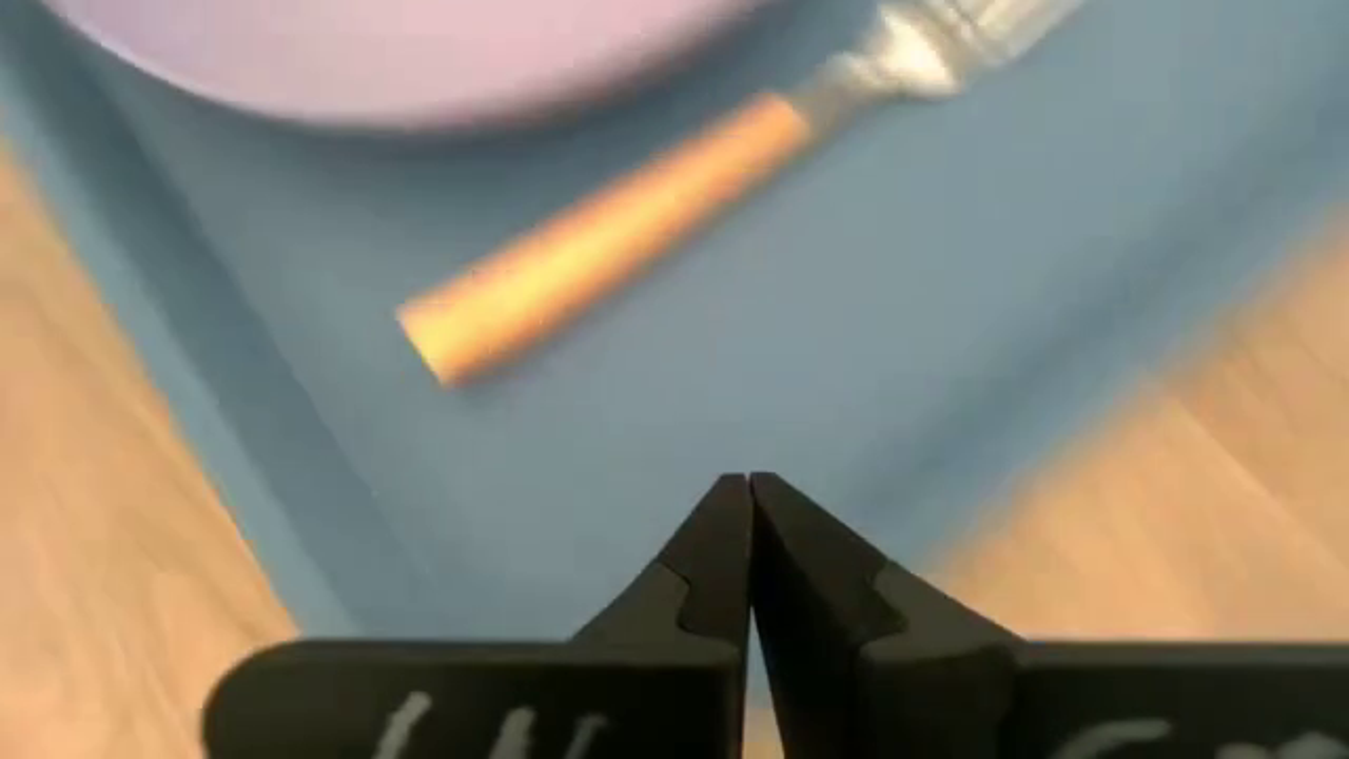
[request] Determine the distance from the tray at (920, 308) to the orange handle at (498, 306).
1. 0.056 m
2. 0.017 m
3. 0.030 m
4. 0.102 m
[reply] 4. 0.102 m
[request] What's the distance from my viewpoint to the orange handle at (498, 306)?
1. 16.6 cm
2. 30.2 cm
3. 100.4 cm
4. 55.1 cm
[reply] 1. 16.6 cm
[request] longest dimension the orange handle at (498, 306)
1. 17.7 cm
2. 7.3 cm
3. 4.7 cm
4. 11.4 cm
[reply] 4. 11.4 cm
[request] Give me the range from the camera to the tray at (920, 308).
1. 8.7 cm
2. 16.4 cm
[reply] 2. 16.4 cm
